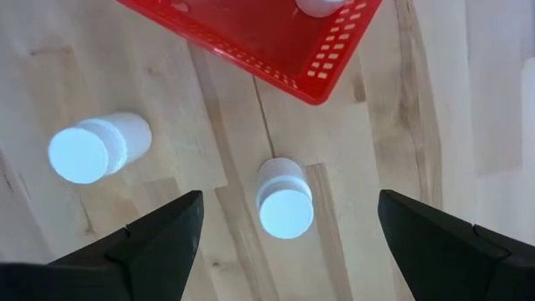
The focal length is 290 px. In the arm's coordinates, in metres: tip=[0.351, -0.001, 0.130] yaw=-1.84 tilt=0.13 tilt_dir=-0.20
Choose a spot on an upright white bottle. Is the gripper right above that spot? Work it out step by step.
Upright white bottle: pixel (285, 199)
Spot straight below the gripper: (285, 141)
Error right in the picture ~ -0.002 m
Error up in the picture ~ -0.026 m
Picture right, in the arm's axes = (cos(yaw), sin(yaw)) = (cos(-1.84), sin(-1.84)) = (-0.266, -0.964)
Picture up, in the arm's axes = (-sin(yaw), cos(yaw)) = (0.964, -0.266)
Move = error right * picture right + error up * picture up = -0.002 * (-0.266, -0.964) + (-0.026) * (0.964, -0.266) = (-0.025, 0.009) m
Target = tip + move = (0.351, -0.001) + (-0.025, 0.009) = (0.326, 0.008) m
Length of the move = sqrt((-0.025)**2 + 0.009**2) = 0.027 m
Lined up (within 0.02 m)? 0.027 >= 0.02, so no
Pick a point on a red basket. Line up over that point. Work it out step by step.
Red basket: pixel (281, 44)
Spot straight below the gripper: (285, 141)
Error right in the picture ~ -0.005 m
Error up in the picture ~ 0.078 m
Picture right, in the arm's axes = (cos(yaw), sin(yaw)) = (cos(-1.84), sin(-1.84)) = (-0.266, -0.964)
Picture up, in the arm's axes = (-sin(yaw), cos(yaw)) = (0.964, -0.266)
Move = error right * picture right + error up * picture up = -0.005 * (-0.266, -0.964) + 0.078 * (0.964, -0.266) = (0.077, -0.016) m
Target = tip + move = (0.351, -0.001) + (0.077, -0.016) = (0.428, -0.017) m
Length of the move = sqrt(0.077**2 + (-0.016)**2) = 0.079 m
Lined up before the move (within 0.02 m)? 0.079 >= 0.02, so no
